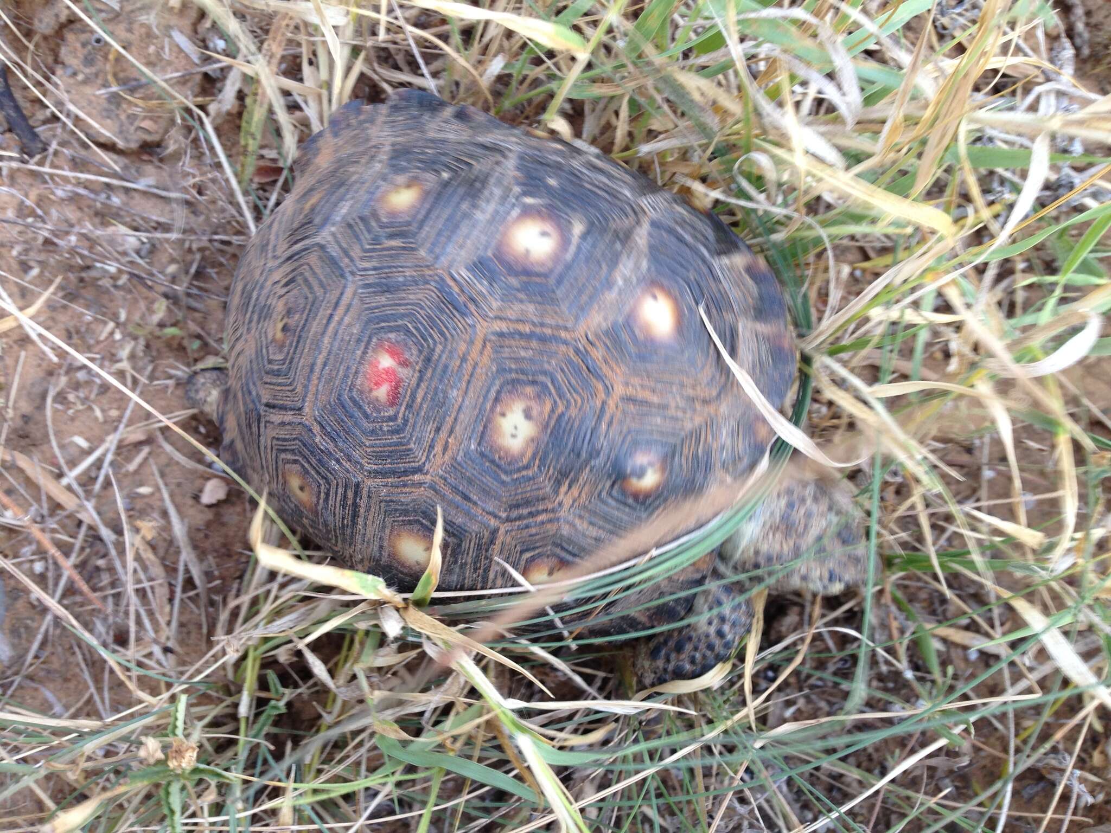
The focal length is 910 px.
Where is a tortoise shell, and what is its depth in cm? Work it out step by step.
Pixel: (489, 349)
Endpoints: (227, 331), (791, 366)
Span in pixels = √((791 − 227)² + (366 − 331)²) = 565 px
Real span ≈ 17.5 cm
Distance from the camera = focal length × real span ÷ span in pixels = 910 × 17.5 ÷ 565 = 28.2 cm
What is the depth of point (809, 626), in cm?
35.4
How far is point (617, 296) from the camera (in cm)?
27.8
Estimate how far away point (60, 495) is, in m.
0.344
